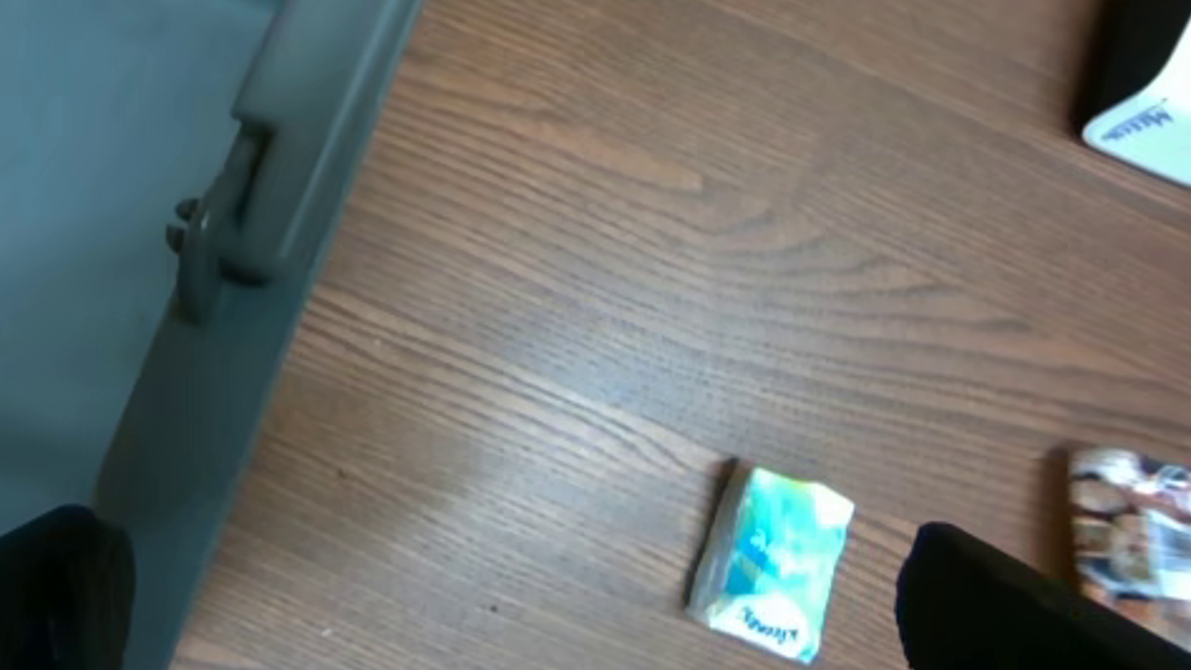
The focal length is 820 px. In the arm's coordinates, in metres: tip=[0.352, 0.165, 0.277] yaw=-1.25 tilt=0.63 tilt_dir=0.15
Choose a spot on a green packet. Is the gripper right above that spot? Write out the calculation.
Green packet: at (774, 545)
Where the gripper would land: (424, 441)
Gap right in the picture ≈ 0.151 m
Gap up in the picture ≈ -0.042 m
Picture right, in the arm's axes = (cos(yaw), sin(yaw)) = (cos(-1.25), sin(-1.25)) = (0.315, -0.949)
Picture up, in the arm's axes = (-sin(yaw), cos(yaw)) = (0.949, 0.315)
Move = gap right × picture right + gap up × picture up = 0.151 × (0.315, -0.949) + (-0.042) × (0.949, 0.315) = (0.008, -0.157) m
New position = tip + move = (0.352, 0.165) + (0.008, -0.157) = (0.360, 0.008) m
Length of the move = √(0.008² + (-0.157)²) = 0.157 m
Lined up (within 0.02 m)? 0.157 ≥ 0.02, so no
